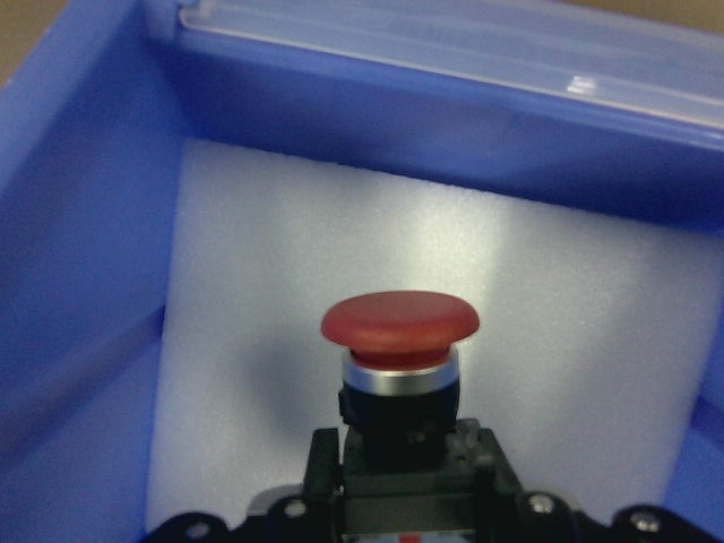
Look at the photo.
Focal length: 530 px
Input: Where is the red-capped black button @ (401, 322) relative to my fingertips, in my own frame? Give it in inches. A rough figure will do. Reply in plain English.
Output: To get to the red-capped black button @ (401, 322): 0 inches to the left, 2 inches up and 1 inch back.
